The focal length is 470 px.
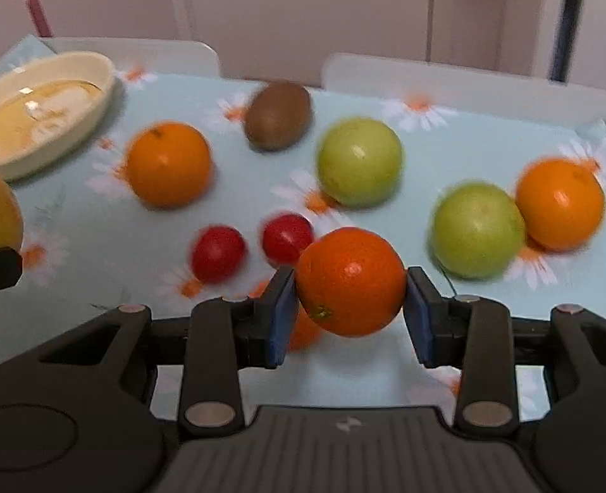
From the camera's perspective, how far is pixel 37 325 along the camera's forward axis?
25.9 centimetres

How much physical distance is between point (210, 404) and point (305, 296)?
71mm

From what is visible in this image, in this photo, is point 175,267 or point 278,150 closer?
point 175,267

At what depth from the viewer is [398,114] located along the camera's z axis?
0.360m

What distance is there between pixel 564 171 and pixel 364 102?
0.617ft

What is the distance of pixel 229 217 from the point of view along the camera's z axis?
30.7 centimetres

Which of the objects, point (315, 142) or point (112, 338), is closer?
point (112, 338)

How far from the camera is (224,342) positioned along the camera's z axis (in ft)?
0.280

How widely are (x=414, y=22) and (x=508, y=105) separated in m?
0.947

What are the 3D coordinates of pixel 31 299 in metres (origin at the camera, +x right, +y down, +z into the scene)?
(-0.177, 0.040, 0.272)

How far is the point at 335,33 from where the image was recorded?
49.29 inches

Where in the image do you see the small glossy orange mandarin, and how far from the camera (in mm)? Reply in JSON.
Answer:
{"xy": [349, 280], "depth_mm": 128}

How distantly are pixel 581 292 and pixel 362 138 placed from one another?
0.157m

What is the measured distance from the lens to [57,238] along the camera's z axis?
12.18 inches

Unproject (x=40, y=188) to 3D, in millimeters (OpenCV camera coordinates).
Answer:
(-220, -40, 350)

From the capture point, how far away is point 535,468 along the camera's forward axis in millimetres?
49

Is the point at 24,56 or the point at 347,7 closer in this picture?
the point at 24,56

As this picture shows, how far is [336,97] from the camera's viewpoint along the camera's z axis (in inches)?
15.05
